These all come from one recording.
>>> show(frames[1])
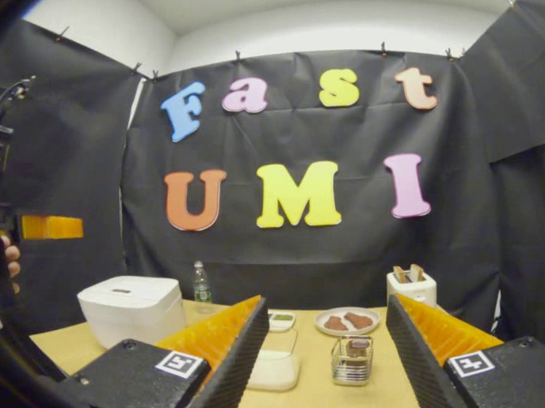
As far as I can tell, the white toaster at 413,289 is 0.56 m from the camera.
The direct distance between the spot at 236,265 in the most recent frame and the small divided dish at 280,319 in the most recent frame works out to 0.36 m.
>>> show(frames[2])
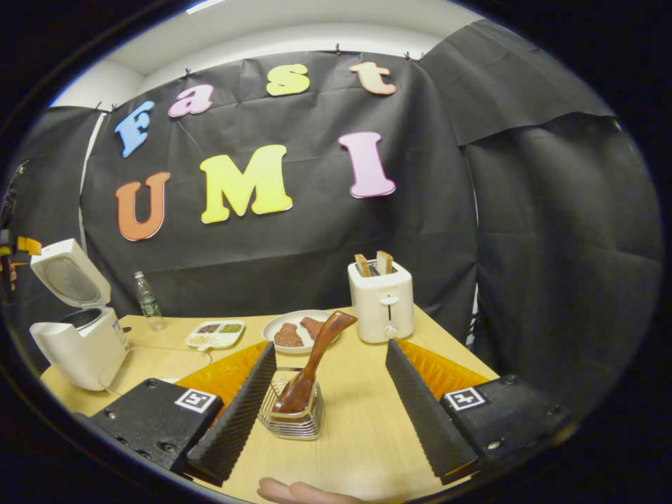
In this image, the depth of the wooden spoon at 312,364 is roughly 0.24 m.
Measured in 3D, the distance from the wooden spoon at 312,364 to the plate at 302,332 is 0.31 m.
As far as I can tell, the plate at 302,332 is 0.53 m from the camera.
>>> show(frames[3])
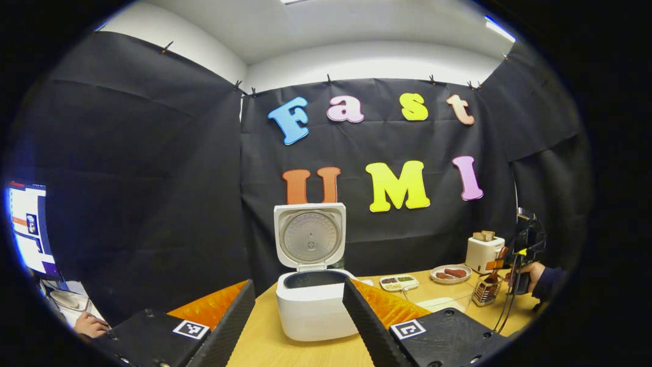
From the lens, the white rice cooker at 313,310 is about 0.31 m away.
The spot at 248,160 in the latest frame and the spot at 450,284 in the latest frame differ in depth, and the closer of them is the spot at 450,284 in the latest frame.
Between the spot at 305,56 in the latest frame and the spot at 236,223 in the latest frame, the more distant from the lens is the spot at 305,56 in the latest frame.
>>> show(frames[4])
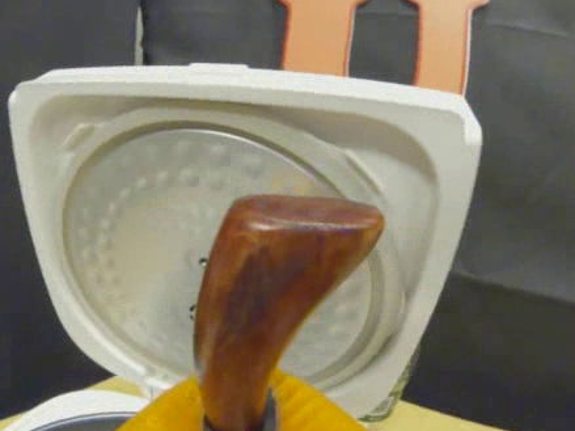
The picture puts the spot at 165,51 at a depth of 0.75 m.
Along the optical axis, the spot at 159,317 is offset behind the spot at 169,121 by 0.06 m.
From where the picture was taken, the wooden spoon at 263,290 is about 0.08 m away.
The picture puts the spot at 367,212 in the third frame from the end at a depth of 0.78 m.
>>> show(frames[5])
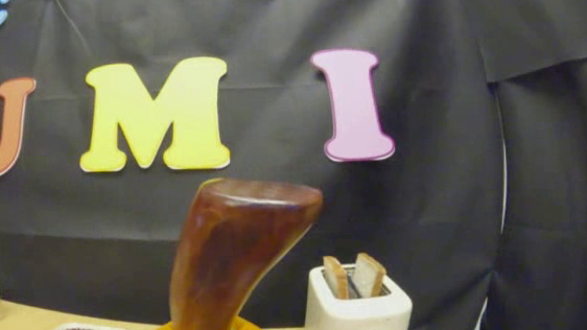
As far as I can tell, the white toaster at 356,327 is 0.37 m from the camera.
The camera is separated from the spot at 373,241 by 0.76 m.
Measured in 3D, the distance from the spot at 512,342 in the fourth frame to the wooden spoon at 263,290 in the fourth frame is 0.56 m.
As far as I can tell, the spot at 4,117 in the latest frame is 0.61 m from the camera.
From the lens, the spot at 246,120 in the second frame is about 0.72 m away.
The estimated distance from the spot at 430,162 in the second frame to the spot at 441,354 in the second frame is 0.78 m.
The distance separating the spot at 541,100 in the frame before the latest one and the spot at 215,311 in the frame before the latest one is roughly 0.54 m.
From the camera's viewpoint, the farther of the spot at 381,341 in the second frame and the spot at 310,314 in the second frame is the spot at 310,314 in the second frame.
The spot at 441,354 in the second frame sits 0.37 m from the camera.
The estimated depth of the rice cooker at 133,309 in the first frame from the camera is 0.46 m.
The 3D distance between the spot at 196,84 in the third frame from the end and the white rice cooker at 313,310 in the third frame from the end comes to 1.22 m.
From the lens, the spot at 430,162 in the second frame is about 0.78 m away.
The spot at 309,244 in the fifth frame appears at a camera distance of 0.74 m.
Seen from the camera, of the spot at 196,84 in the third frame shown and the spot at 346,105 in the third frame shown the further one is the spot at 346,105 in the third frame shown.
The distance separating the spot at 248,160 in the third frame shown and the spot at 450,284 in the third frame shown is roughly 1.21 m.
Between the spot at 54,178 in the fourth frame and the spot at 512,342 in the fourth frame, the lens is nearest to the spot at 54,178 in the fourth frame.
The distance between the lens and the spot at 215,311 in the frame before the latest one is 0.09 m.
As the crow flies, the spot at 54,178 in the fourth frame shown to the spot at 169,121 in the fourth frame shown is 0.09 m.
